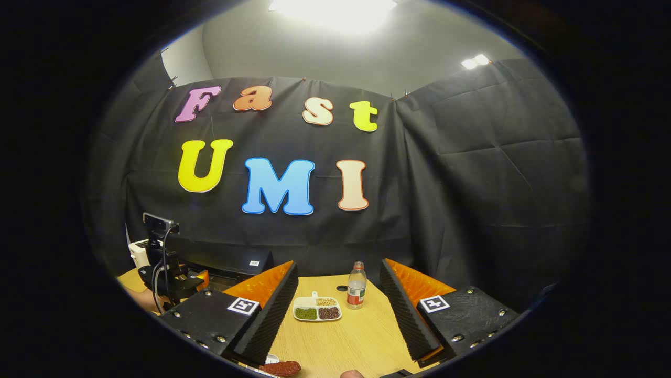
Depth estimate for the point at (214, 112), please.
[A] 137 cm
[B] 69 cm
B

How far does the camera sit from the point at (322, 165)?
[A] 83 cm
[B] 287 cm
[C] 532 cm
[D] 154 cm
A

Is the point at (403, 144) more distant from the camera than 60 cm?
[A] No
[B] Yes
B

If I'm looking through this camera, how far away is the point at (244, 263)?
[A] 41 cm
[B] 21 cm
A

which one closer to camera, the point at (412, 262) or the point at (221, 187)?
[A] the point at (412, 262)
[B] the point at (221, 187)
B

I need to know: is the point at (385, 249) over 200 cm from the camera?
[A] No
[B] Yes
A

